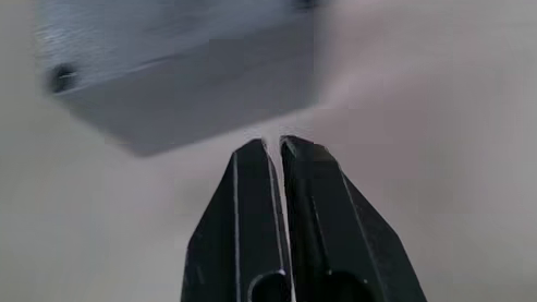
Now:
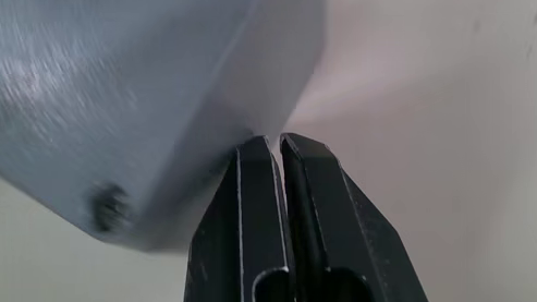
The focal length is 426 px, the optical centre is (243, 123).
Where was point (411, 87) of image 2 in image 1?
[414, 70]
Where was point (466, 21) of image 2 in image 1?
[460, 22]
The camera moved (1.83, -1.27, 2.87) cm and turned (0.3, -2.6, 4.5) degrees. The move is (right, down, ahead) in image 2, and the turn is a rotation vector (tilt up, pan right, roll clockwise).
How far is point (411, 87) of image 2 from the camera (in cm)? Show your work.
Match in image 1: (414, 70)
Lens distortion: small
Corrected for the turn = (414, 70) rotated by (-0.3, 2.6, -4.5) degrees = (432, 57)
Parallax in y = 57 - 87 = -30 px
Pixels from centre = 57 - 123 = -66 px
Depth = (focal length × move down - pixels from centre × move ahead) / parallax = (426 × (-1.27) - (-66) × 2.87) / (-30) = (-541.02 - (-189.42)) / (-30) = -351.6 / (-30) = 11.7 cm
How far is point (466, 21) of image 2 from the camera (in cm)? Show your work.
Match in image 1: (460, 22)
Lens distortion: small
Corrected for the turn = (460, 22) rotated by (-0.3, 2.6, -4.5) degrees = (476, 4)
Parallax in y = 4 - 21 = -17 px
Pixels from centre = 4 - 123 = -119 px
Depth = (focal length × move down - pixels from centre × move ahead) / parallax = (426 × (-1.27) - (-119) × 2.87) / (-17) = (-541.02 - (-341.53)) / (-17) = -199.49 / (-17) = 11.7 cm
